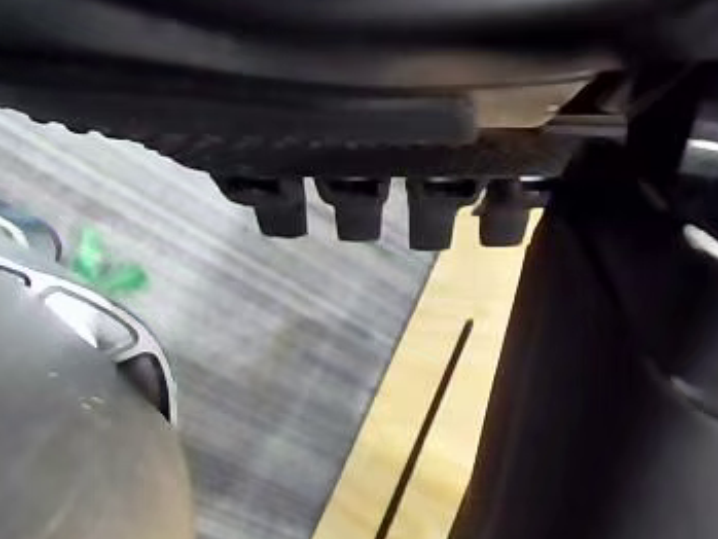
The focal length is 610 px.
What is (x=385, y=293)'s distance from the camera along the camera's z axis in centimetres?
71.9

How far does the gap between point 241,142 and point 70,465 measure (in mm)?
106

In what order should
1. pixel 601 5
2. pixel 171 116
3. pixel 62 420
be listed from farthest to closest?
pixel 62 420 → pixel 171 116 → pixel 601 5

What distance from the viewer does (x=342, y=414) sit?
700 millimetres

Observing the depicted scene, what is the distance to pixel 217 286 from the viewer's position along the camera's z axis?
640 mm

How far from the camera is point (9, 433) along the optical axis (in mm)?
141

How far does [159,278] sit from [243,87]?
1.934ft

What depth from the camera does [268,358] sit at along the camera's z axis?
664mm

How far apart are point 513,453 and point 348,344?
0.641m

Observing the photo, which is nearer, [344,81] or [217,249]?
[344,81]

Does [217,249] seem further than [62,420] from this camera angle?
Yes

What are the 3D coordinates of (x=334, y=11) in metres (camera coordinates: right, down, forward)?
(-0.002, -0.018, 0.045)

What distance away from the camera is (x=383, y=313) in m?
0.718

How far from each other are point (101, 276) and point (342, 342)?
0.843ft

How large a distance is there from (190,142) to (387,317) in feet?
2.121

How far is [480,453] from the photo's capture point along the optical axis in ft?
0.262

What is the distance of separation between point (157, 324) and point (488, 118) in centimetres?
59.6

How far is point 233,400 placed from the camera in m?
0.649

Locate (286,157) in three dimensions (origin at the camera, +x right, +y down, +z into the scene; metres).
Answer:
(-0.010, -0.015, 0.086)

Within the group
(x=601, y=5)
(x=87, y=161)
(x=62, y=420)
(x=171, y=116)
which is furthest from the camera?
(x=87, y=161)

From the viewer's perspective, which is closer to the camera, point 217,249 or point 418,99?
point 418,99

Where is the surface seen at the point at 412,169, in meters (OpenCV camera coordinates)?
(0.007, -0.014, 0.085)

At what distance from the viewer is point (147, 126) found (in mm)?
67
